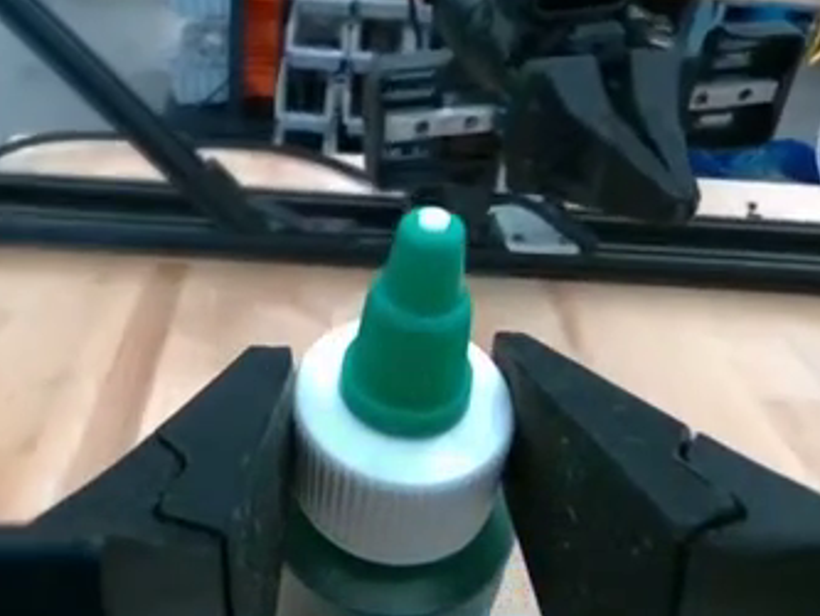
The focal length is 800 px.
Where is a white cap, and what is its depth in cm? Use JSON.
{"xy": [397, 494], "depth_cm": 8.5}
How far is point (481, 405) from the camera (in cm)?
9.3
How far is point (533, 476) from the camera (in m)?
0.089
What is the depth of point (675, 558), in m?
0.061
